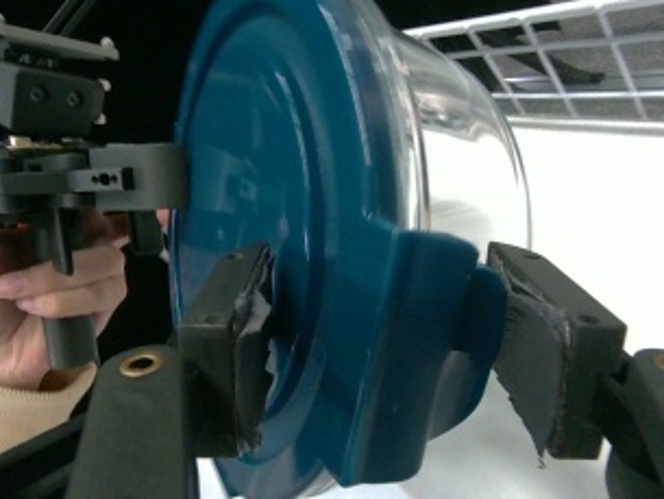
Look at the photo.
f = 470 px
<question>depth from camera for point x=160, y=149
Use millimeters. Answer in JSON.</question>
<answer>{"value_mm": 170}</answer>
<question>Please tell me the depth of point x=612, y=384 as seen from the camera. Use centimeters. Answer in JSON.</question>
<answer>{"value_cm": 6.5}</answer>
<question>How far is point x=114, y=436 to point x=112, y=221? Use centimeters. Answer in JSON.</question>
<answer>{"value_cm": 21.4}</answer>
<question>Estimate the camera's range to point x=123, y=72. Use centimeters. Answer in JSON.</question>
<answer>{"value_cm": 104.8}</answer>
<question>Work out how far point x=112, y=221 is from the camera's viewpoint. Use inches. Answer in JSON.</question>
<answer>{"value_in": 9.5}</answer>
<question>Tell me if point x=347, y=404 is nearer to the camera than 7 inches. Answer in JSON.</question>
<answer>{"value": true}</answer>
